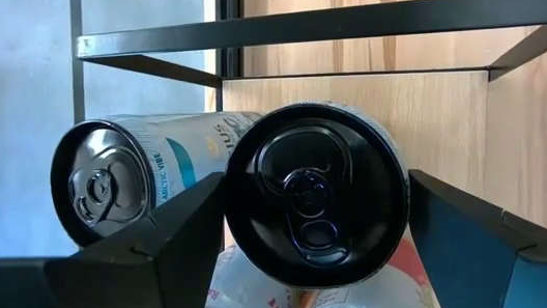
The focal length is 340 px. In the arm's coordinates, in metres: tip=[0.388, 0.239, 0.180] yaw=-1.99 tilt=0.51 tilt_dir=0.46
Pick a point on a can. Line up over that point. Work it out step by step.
Can: pixel (130, 158)
Where the gripper would land: (316, 188)
Offset right in the picture ≈ -0.066 m
Offset up in the picture ≈ 0.008 m
Picture right, in the arm's axes = (cos(yaw), sin(yaw)) = (cos(-1.99), sin(-1.99)) = (-0.407, -0.913)
Picture up, in the arm's axes = (-sin(yaw), cos(yaw)) = (0.913, -0.407)
Move = offset right × picture right + offset up × picture up = -0.066 × (-0.407, -0.913) + 0.008 × (0.913, -0.407) = (0.034, 0.057) m
Target = tip + move = (0.388, 0.239) + (0.034, 0.057) = (0.422, 0.296) m
Length of the move = √(0.034² + 0.057²) = 0.066 m
Lined up already (within 0.02 m)? 0.066 ≥ 0.02, so no
